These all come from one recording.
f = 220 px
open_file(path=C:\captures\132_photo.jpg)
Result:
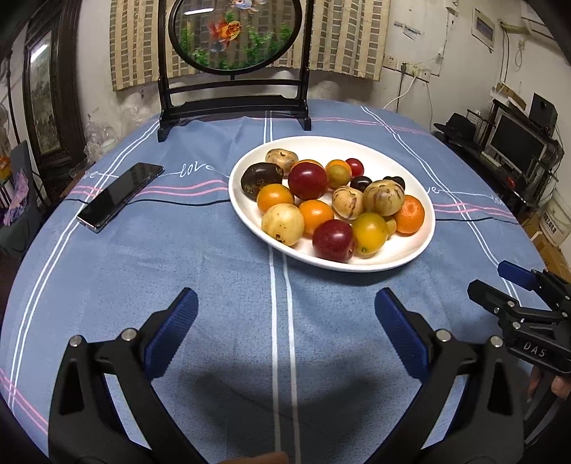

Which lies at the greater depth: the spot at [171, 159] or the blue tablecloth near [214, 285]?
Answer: The spot at [171, 159].
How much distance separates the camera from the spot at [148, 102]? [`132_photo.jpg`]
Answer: 92.7 cm.
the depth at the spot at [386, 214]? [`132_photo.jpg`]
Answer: 20.2 cm.
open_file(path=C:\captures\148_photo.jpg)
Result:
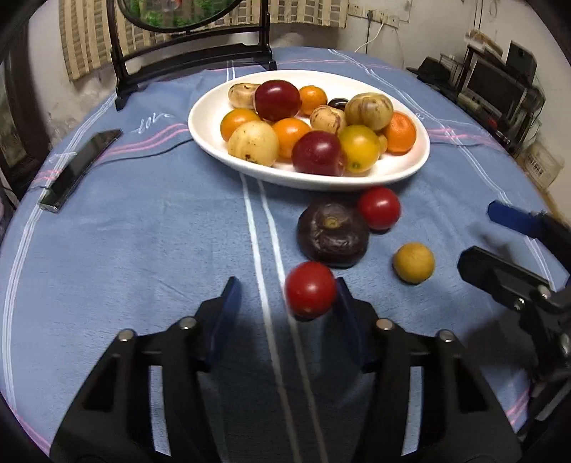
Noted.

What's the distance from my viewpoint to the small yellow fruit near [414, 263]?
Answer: 11.4 cm.
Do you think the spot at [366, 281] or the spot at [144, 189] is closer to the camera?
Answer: The spot at [366, 281].
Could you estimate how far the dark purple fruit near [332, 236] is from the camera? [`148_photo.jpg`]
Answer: 12.3 cm.
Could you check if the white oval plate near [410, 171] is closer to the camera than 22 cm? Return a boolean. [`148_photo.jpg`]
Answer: True
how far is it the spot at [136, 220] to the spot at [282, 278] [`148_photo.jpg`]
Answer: 12.4 cm.
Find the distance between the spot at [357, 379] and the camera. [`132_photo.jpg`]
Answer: 12.9 cm.
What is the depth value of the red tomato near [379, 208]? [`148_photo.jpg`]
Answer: 13.5 cm.
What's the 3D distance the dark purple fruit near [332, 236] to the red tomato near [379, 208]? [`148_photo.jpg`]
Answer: 4.1 cm.
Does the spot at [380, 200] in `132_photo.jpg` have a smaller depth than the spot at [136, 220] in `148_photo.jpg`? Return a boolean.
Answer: False
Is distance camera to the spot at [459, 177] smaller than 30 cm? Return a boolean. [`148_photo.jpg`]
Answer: True
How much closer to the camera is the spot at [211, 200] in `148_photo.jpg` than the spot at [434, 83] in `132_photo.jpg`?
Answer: 73.8 cm.
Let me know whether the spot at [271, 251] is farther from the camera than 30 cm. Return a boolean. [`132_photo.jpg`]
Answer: False
